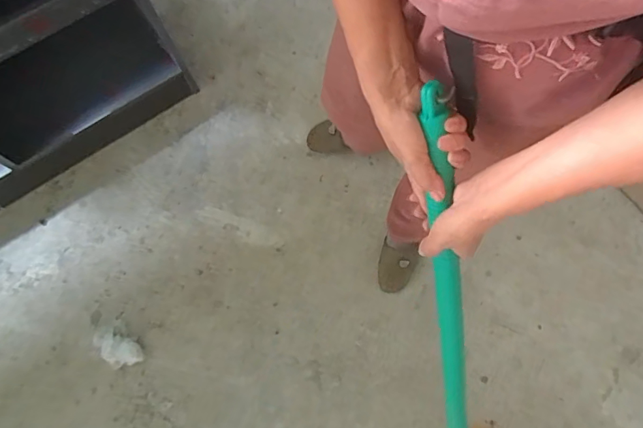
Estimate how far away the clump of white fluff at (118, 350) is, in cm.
107.7
